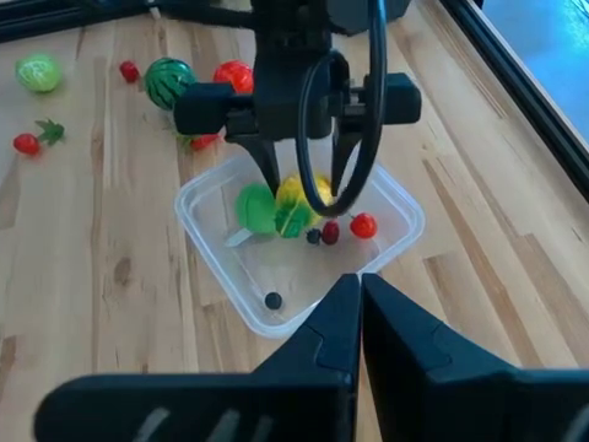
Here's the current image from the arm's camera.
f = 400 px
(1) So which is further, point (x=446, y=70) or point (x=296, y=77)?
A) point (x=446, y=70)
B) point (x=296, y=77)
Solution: A) point (x=446, y=70)
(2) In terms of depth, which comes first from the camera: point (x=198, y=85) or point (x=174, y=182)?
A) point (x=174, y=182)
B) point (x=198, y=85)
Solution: B) point (x=198, y=85)
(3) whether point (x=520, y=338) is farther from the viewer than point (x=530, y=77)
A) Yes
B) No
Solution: B) No
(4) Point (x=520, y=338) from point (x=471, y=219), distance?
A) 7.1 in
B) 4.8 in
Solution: B) 4.8 in
